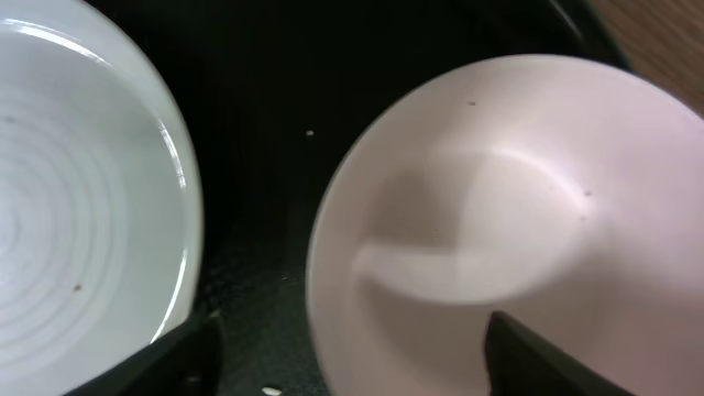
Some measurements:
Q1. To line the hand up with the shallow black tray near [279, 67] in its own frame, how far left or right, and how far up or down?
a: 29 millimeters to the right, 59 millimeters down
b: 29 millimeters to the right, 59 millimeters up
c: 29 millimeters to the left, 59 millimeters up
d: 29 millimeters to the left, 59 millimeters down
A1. c

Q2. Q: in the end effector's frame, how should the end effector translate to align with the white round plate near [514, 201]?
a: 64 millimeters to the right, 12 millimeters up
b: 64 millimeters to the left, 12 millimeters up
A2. a

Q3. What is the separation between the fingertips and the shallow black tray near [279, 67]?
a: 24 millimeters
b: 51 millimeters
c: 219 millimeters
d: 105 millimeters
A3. d

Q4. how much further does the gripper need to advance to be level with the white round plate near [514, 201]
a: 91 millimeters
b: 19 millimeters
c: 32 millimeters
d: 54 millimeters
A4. d

